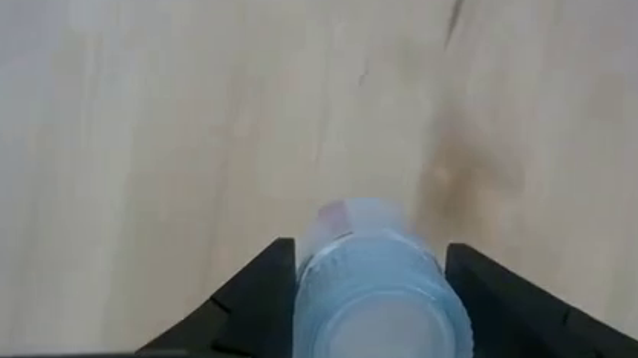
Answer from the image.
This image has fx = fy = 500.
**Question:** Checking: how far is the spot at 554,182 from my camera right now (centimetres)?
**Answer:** 22.1 centimetres.

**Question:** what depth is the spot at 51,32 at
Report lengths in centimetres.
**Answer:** 25.5 centimetres.

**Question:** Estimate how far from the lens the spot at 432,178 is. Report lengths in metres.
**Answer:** 0.228 metres.

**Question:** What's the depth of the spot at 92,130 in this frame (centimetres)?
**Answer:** 25.2 centimetres.

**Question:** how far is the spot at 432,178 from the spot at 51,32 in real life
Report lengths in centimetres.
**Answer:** 20.4 centimetres.

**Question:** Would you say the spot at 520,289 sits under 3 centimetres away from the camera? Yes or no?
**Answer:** No.

